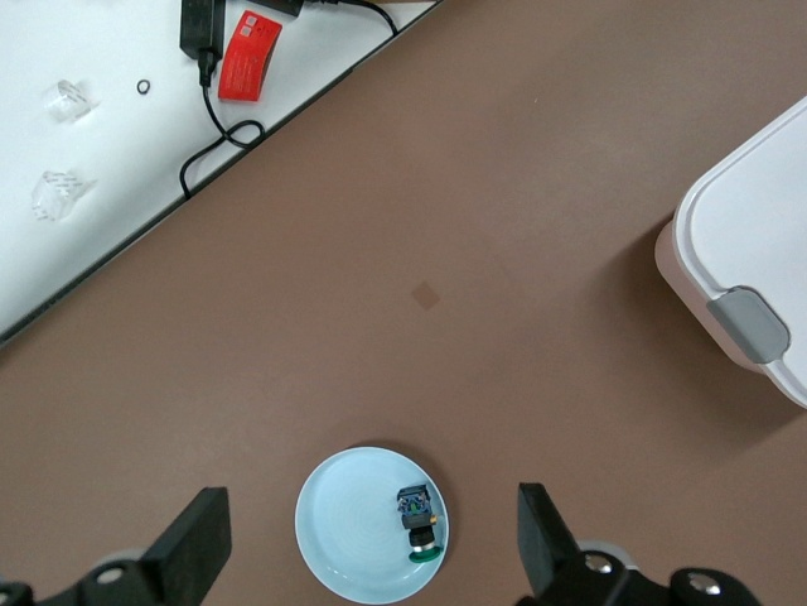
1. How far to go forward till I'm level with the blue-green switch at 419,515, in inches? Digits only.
14.8
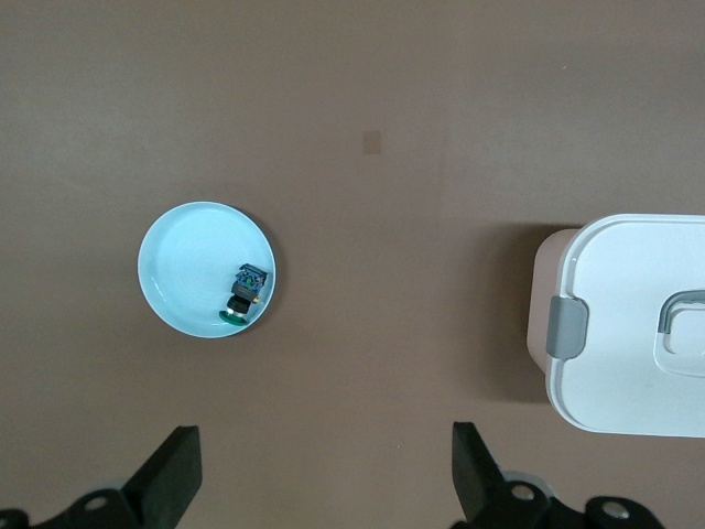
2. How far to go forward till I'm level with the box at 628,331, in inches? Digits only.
10.8
